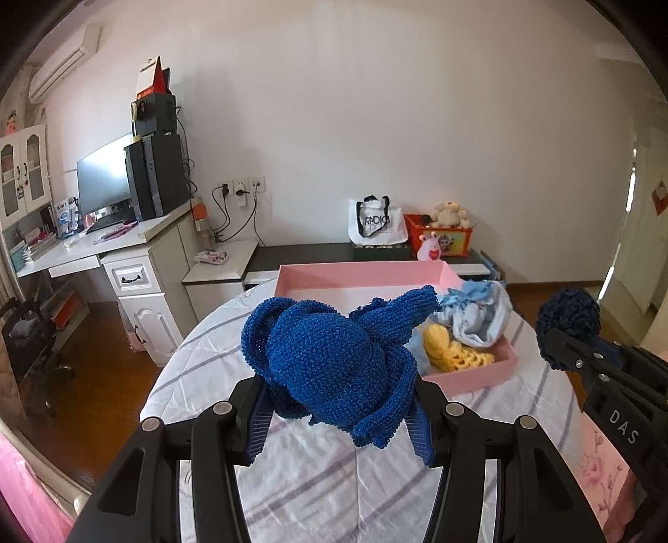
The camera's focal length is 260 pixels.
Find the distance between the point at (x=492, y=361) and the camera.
about 29.0 cm
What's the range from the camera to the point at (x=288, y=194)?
about 135.6 cm
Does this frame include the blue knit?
yes
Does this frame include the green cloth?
no
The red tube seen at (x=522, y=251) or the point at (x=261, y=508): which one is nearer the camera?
I can't tell, because I don't see any red tube.
